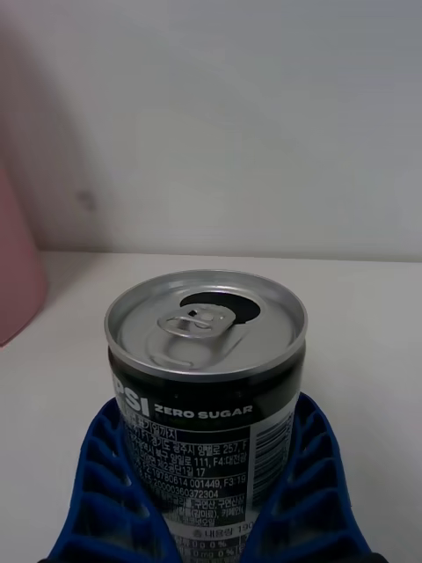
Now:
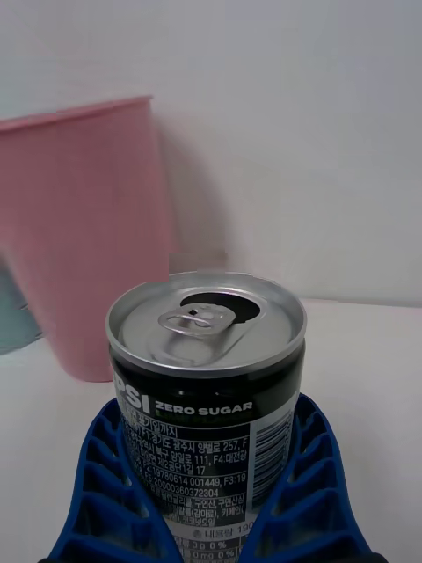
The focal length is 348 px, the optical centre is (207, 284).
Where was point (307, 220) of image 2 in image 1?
[201, 151]
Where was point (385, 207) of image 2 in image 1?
[297, 132]
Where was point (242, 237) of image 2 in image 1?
[119, 175]
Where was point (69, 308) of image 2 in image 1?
out of view
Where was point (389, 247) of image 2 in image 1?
[301, 187]
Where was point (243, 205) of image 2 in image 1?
[115, 129]
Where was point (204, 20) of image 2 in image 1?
out of view
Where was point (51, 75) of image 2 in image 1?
out of view
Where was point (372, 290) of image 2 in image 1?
[283, 242]
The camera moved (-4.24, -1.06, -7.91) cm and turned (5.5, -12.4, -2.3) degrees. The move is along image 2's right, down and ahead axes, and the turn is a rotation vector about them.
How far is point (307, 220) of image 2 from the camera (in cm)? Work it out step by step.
Same point in image 1: (201, 151)
Lens distortion: small
Without the rotation = (201, 151) rotated by (-5.5, 12.4, 2.3) degrees = (281, 187)
Parallax in y = 187 - 220 = -33 px
Pixels from centre = 187 - 284 = -97 px
Depth = (focal length × move down - pixels from centre × move ahead) / parallax = (348 × (-1.06) - (-97) × (-7.91)) / (-33) = (-368.88 - 767.27) / (-33) = -1136.15 / (-33) = 34.4 cm
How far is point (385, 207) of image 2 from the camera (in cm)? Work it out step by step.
Same point in image 1: (297, 132)
Lens distortion: small
Without the rotation = (297, 132) rotated by (-5.5, 12.4, 2.3) degrees = (384, 165)
Parallax in y = 165 - 207 = -42 px
Pixels from centre = 165 - 284 = -119 px
Depth = (focal length × move down - pixels from centre × move ahead) / parallax = (348 × (-1.06) - (-119) × (-7.91)) / (-42) = (-368.88 - 941.29) / (-42) = -1310.17 / (-42) = 31.2 cm
